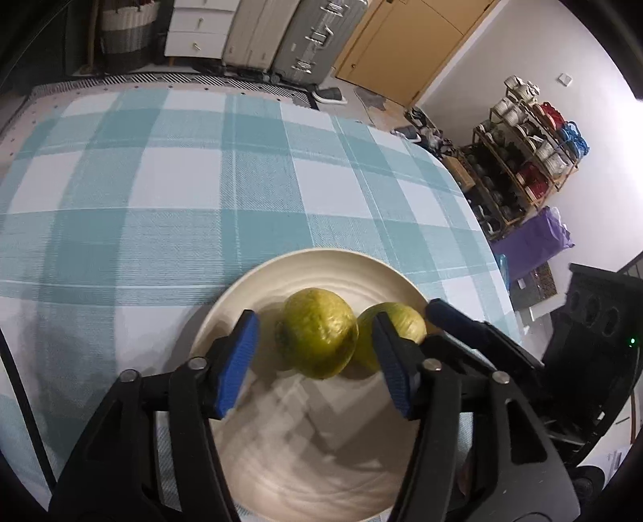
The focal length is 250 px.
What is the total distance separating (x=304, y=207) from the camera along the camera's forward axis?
21.9 cm

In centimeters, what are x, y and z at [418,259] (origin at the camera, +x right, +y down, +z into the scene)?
(11.1, 0.8, 25.2)

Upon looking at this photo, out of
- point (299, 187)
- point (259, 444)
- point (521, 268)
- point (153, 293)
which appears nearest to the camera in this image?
point (259, 444)

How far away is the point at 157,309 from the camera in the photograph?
128 millimetres

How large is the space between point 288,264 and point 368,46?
2169 mm

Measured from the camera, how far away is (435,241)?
0.931ft

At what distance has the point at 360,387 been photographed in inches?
6.11

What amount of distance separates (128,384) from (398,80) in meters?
2.518

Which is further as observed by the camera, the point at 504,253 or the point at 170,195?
the point at 504,253

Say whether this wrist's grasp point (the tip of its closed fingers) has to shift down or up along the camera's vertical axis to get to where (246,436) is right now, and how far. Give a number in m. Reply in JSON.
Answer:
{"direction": "down", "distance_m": 0.073}

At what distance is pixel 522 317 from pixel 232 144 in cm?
188.5

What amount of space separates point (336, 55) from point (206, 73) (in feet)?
2.521

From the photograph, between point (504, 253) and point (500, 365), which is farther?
point (504, 253)

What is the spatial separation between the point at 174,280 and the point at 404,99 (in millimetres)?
2588

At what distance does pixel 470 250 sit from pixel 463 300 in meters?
0.102

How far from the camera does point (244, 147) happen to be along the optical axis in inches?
8.82

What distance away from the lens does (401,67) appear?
165.9cm

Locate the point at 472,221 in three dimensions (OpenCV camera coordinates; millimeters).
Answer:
(276, -53, 371)

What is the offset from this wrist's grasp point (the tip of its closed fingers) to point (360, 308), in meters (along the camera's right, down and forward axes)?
(0.034, 0.008, 0.052)

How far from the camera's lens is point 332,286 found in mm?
177

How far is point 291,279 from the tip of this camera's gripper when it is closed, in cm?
3.7

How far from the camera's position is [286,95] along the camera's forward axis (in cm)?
120.2

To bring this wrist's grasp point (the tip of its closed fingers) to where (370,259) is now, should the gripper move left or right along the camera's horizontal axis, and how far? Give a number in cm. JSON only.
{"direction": "right", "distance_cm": 4.1}

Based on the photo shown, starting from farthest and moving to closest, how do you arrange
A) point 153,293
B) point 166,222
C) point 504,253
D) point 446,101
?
1. point 446,101
2. point 504,253
3. point 166,222
4. point 153,293

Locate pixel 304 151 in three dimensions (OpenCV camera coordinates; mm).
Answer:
(-12, -111, 259)

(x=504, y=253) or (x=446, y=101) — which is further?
(x=446, y=101)

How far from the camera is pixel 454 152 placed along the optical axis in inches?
59.62
